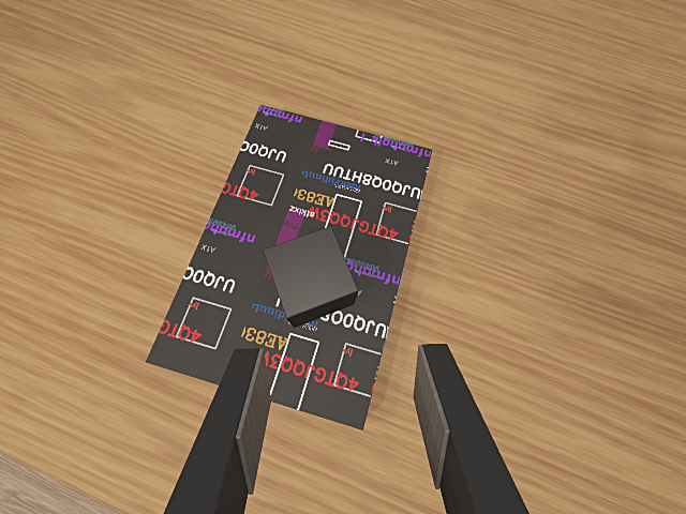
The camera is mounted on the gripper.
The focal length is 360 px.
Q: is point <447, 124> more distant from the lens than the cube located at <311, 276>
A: yes
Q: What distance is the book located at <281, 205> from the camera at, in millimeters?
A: Somewhere near 285 millimeters.
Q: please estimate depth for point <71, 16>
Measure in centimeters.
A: Around 37.5 centimeters.
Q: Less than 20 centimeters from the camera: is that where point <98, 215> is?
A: no
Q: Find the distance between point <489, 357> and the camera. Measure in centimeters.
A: The camera is 28.1 centimeters from point <489, 357>.
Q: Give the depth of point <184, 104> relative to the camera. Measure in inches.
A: Its depth is about 13.6 inches.
